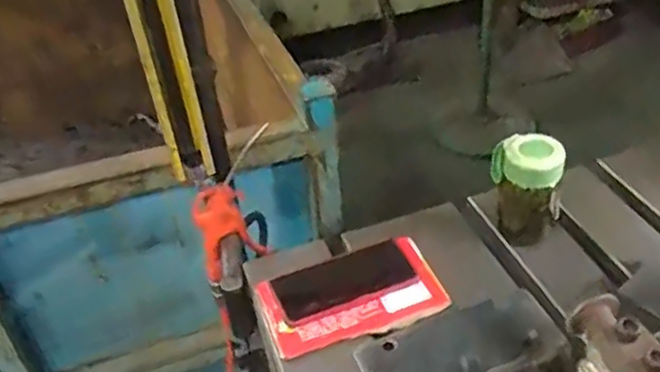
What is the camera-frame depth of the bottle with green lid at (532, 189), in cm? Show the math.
Edges: (532, 132), (518, 246)
Real size across the view ≈ 13.7 cm
Size in the image = √((532 - 518)² + (246 - 132)²) = 115 px
Focal length ≈ 680 px
Depth = focal length × real size / size in the image = 680 × 13.7 / 115 = 81.0 cm
